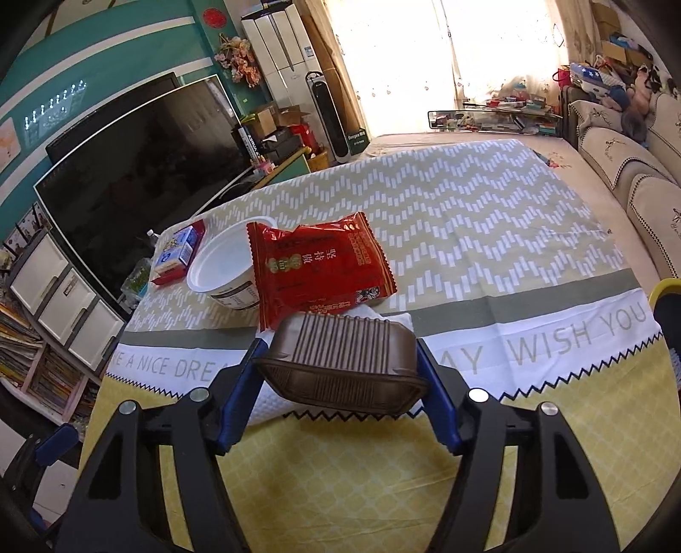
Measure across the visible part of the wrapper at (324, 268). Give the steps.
Real size ~ 9.8 cm
Edge pixels: (255, 277), (387, 260)
Size in the image = sqrt((387 - 255)**2 + (277 - 260)**2) = 133 px
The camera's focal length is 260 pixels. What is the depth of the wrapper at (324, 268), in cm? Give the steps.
Depth = focal length * real size / size in the image = 260 * 9.8 / 133 = 19.2 cm
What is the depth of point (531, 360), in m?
0.12
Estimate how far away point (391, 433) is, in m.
0.13
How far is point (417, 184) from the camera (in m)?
0.29
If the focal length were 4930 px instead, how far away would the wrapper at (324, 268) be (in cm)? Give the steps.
Depth = focal length * real size / size in the image = 4930 * 9.8 / 133 = 363.3 cm
